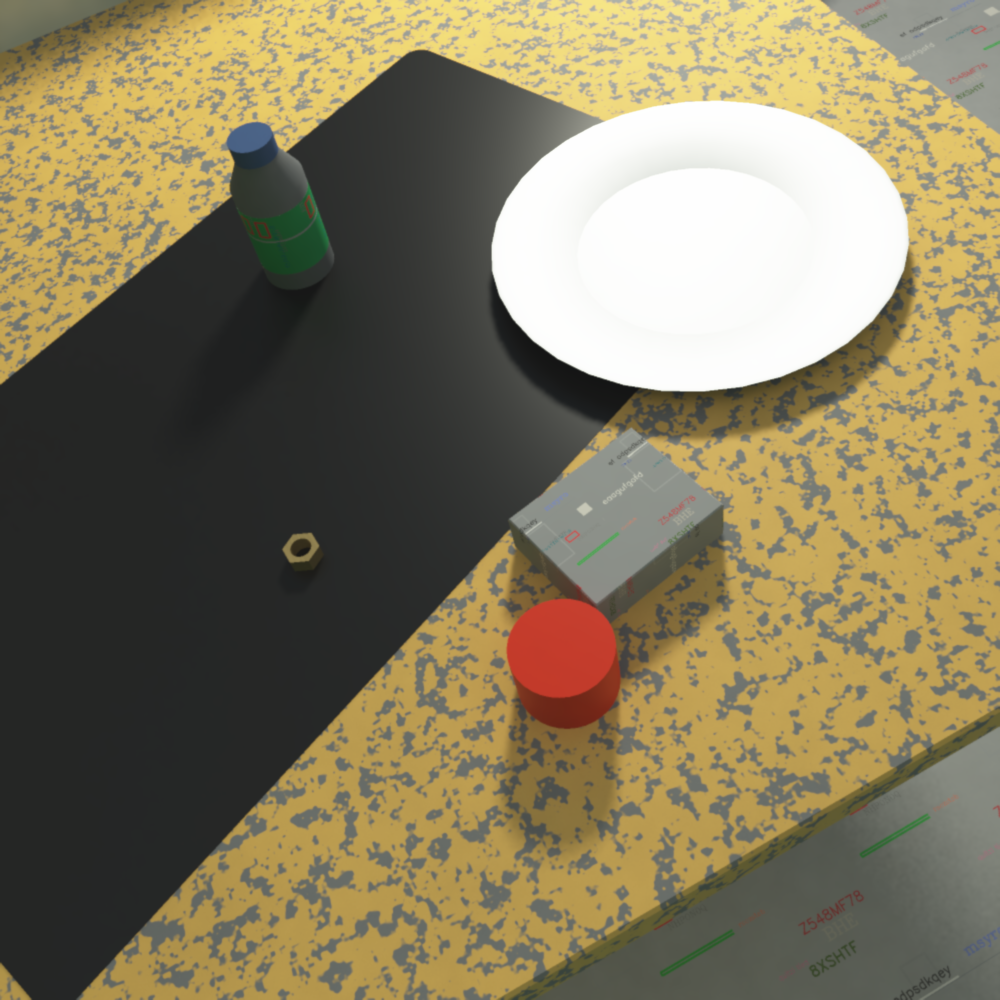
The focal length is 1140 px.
Question: Can you estimate how far the cylinder located at (x=564, y=663) is from the nut located at (x=297, y=546) in millimeters?
Answer: roughly 192 mm

Question: What's the distance from my viewpoint to the cylinder located at (x=564, y=663) in millimeters?
Answer: roughly 568 mm

Question: Now find how far the point at (x=814, y=136) is from the plate located at (x=700, y=246). Measure in millimeters.
Answer: roughly 120 mm

Question: The point at (x=814, y=136) — depth in millimeters?
Answer: roughly 791 mm

Question: Give me the depth of the plate located at (x=700, y=246). Measure in millimeters.
Answer: roughly 763 mm

Question: Could you estimate how far the point at (x=906, y=553) is from the camera in millimeters?
Answer: roughly 618 mm

Question: Range to the nut located at (x=297, y=546) in millimeters?
Answer: roughly 674 mm

